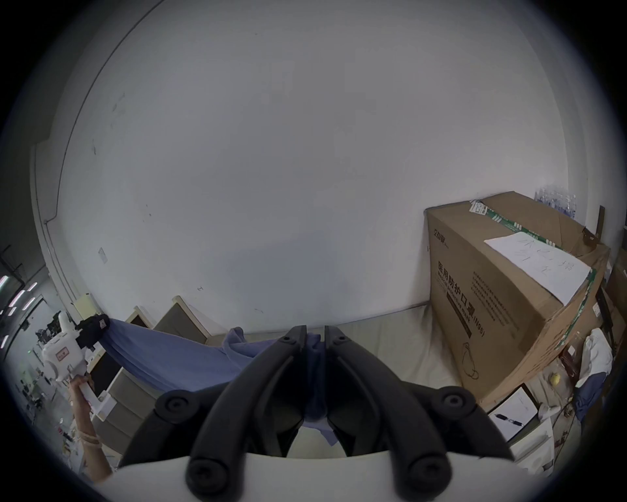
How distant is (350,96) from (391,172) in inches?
12.39

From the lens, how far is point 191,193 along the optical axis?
728 mm

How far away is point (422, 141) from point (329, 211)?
1.493ft

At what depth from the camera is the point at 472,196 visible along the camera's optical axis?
57.8 centimetres

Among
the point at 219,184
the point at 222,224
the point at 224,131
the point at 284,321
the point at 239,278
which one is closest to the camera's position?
the point at 224,131

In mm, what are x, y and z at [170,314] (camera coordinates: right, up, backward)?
(-936, -411, -936)

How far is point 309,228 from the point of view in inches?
29.27

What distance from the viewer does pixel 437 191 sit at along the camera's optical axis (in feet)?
1.973

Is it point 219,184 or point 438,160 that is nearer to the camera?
point 438,160

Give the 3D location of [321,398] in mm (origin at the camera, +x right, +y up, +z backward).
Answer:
(4, -80, -80)

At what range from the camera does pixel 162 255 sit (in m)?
0.919

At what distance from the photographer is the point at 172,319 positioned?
0.935 meters

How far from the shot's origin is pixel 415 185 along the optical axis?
2.000ft

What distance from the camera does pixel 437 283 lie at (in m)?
0.682

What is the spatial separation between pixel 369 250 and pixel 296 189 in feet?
1.261

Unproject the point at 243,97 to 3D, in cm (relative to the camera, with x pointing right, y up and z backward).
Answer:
(-26.9, 59.1, -51.9)

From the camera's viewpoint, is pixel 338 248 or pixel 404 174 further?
pixel 338 248

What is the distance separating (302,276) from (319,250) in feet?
0.517

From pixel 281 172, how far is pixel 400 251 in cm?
57.8

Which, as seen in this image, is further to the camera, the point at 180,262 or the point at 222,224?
the point at 180,262

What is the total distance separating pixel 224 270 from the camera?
2.945 feet

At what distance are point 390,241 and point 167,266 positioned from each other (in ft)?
4.208

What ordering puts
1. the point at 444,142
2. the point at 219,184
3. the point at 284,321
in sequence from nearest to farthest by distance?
the point at 444,142
the point at 219,184
the point at 284,321
